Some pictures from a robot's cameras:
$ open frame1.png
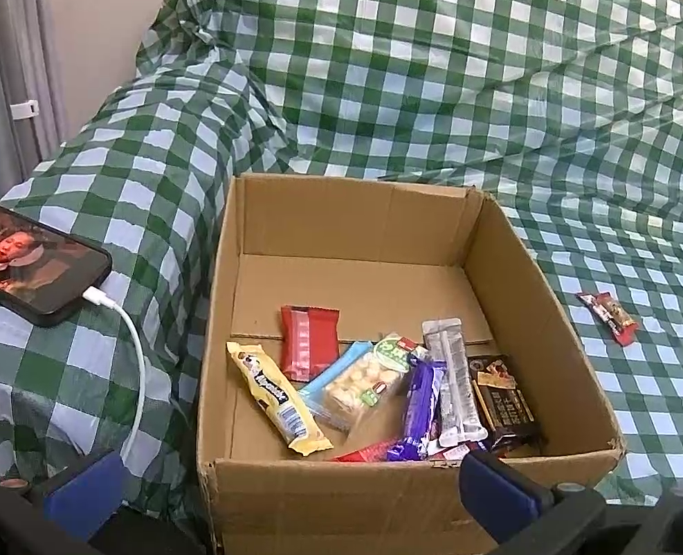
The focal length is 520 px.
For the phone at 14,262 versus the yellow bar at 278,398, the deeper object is the yellow bar.
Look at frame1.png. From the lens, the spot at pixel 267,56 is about 75.3cm away.
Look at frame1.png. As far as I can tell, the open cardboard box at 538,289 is 44.4cm from the camera.
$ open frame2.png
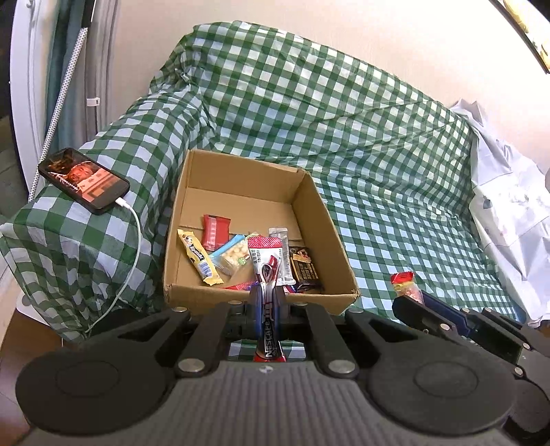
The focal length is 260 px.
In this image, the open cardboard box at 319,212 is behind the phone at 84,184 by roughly 23.5cm.
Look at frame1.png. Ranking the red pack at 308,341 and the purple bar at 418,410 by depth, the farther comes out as the red pack.
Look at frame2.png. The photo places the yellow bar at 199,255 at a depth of 41.7cm.
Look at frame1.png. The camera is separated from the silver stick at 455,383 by 43.6cm.
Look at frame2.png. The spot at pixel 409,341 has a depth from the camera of 6.6cm.
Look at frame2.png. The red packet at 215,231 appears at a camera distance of 49.0cm.
